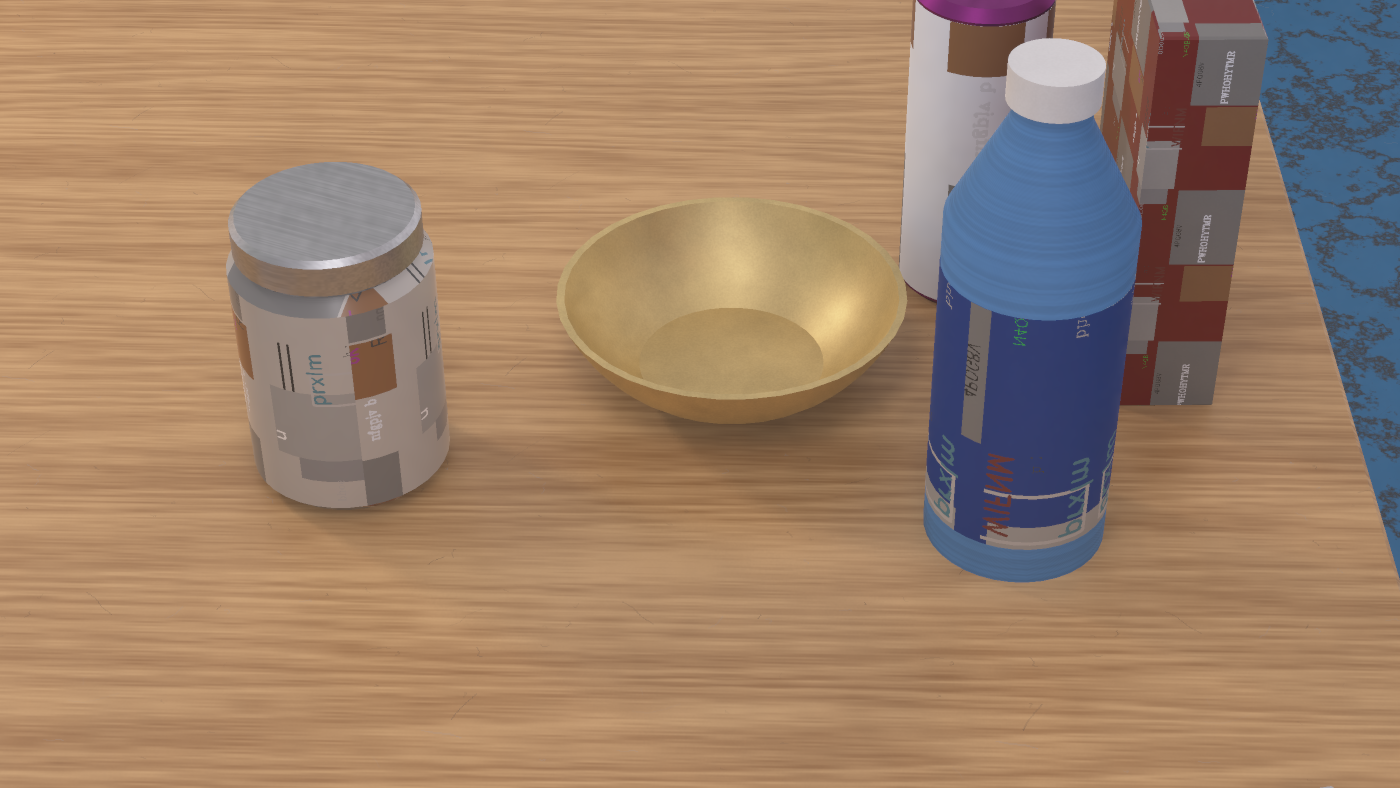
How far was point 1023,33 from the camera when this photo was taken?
89.1 centimetres

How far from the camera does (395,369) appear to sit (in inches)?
32.95

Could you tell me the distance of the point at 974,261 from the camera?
30.33 inches

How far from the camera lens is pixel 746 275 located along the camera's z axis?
0.965 meters

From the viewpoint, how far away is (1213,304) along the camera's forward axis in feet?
2.915

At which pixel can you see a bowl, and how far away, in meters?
[731, 307], 0.962 meters

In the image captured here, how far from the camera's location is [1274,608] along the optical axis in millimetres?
828

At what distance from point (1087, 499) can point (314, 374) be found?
0.266 m

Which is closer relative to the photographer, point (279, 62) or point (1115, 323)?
point (1115, 323)

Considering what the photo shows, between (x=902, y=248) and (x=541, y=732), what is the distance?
28.3 centimetres

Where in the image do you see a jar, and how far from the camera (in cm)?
(338, 334), 81.8 cm

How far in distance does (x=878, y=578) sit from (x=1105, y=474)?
85 mm

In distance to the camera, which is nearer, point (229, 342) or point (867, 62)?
point (229, 342)

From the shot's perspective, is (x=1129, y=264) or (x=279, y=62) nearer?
(x=1129, y=264)

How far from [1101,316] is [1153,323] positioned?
0.403 ft

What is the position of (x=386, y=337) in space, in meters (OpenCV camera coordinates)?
(-0.106, -0.019, 0.827)

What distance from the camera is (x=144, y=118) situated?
108.8 cm

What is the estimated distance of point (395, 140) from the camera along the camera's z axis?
1.071 meters

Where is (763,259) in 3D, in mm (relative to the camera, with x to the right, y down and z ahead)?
(25, -53, 965)
